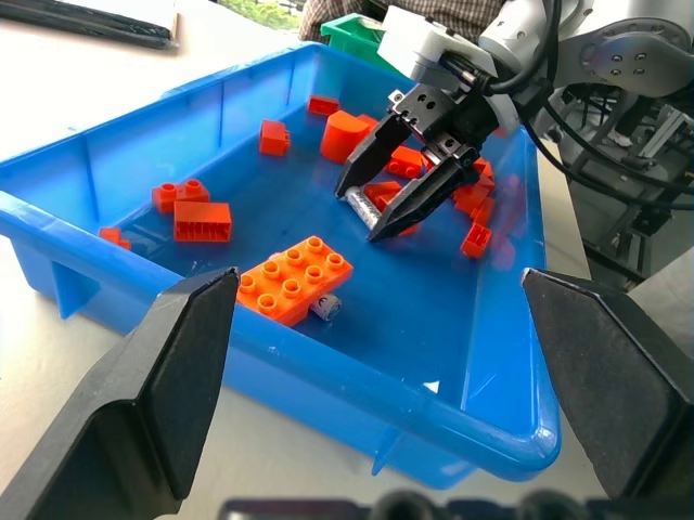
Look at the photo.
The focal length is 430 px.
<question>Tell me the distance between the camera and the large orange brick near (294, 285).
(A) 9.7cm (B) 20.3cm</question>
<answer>(B) 20.3cm</answer>
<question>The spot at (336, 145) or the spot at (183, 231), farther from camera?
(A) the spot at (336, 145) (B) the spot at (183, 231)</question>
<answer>(A) the spot at (336, 145)</answer>
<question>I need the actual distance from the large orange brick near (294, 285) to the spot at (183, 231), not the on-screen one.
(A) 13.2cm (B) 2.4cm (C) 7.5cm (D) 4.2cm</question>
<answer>(C) 7.5cm</answer>
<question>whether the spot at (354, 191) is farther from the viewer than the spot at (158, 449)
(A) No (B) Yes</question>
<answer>(B) Yes</answer>
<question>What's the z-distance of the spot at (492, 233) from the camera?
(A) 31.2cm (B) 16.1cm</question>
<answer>(A) 31.2cm</answer>
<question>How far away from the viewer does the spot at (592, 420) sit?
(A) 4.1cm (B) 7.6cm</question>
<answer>(B) 7.6cm</answer>
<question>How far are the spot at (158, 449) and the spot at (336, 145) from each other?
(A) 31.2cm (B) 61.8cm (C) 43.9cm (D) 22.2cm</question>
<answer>(A) 31.2cm</answer>
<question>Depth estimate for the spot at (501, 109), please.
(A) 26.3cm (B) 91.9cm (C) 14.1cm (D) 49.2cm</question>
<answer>(A) 26.3cm</answer>
